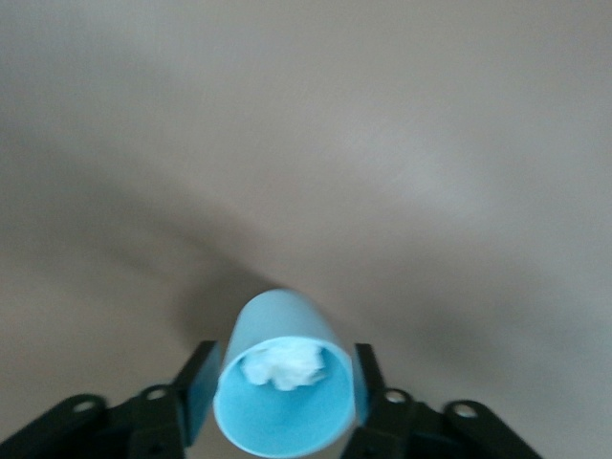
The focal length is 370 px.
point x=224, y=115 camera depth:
226 mm
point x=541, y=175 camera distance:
265 mm
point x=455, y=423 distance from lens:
101 mm
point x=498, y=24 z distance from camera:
233 mm
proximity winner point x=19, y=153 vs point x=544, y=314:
Point x=19, y=153
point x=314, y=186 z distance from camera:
245 mm
